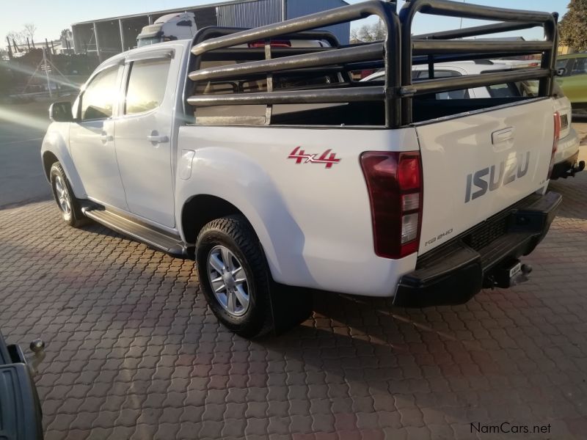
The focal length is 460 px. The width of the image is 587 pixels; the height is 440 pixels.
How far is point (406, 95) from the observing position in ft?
6.87

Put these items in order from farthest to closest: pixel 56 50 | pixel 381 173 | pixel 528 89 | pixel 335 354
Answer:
pixel 56 50 → pixel 528 89 → pixel 335 354 → pixel 381 173

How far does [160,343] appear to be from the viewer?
10.6 ft

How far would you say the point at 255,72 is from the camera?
2.71 meters

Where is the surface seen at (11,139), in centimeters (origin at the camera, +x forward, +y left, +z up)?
(1450, 889, 253)

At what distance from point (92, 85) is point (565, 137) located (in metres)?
5.42

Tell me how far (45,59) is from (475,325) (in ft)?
78.5

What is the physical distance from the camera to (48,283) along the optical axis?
4281mm

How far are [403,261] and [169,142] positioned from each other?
2.01 meters

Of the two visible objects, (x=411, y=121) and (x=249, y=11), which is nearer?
(x=411, y=121)

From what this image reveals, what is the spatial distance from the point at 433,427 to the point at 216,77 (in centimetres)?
242

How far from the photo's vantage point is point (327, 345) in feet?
10.3

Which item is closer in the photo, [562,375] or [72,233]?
[562,375]

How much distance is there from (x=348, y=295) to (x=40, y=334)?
2.36 m

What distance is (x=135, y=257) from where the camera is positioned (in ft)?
15.8

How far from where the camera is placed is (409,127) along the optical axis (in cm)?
212

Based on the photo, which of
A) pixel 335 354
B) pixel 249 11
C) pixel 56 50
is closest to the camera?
pixel 335 354

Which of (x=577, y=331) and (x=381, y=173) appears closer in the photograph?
(x=381, y=173)

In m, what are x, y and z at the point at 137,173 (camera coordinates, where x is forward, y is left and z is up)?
(3.88, 1.31, 0.39)

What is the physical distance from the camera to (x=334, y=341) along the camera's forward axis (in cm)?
319

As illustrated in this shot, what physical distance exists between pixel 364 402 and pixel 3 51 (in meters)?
38.0

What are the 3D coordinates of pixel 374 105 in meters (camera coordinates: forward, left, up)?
(3.91, -0.69, 0.98)

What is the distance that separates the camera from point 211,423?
2498 mm
